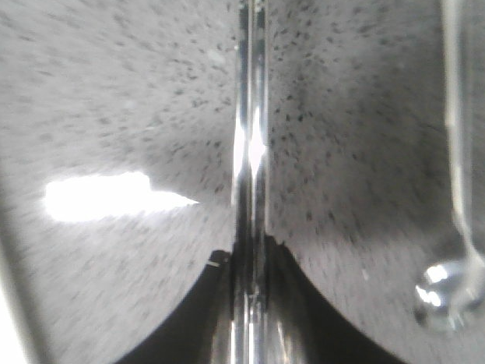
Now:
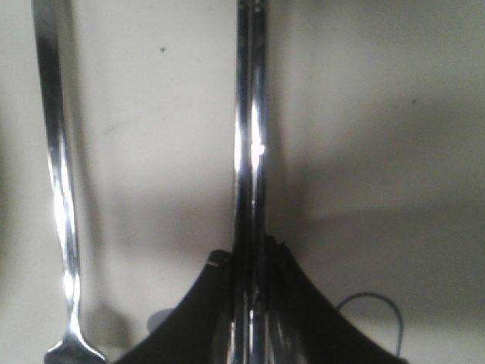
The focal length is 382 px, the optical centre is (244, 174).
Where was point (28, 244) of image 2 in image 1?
out of view
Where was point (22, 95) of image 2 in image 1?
out of view
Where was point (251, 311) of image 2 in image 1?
moved
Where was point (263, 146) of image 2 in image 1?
moved
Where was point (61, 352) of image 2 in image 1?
out of view
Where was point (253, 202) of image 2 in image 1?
moved
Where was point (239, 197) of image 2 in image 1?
moved
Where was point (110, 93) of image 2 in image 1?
out of view
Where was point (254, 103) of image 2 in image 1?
moved
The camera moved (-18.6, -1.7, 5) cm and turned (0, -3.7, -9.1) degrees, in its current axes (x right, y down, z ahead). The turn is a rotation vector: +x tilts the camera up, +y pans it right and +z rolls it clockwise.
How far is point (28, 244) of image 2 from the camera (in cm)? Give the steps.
Same point in image 1: out of view, so can't triangulate
Estimated depth ≈ 14.0 cm
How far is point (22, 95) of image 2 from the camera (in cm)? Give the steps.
Same point in image 1: out of view, so can't triangulate
Estimated depth ≈ 12.8 cm
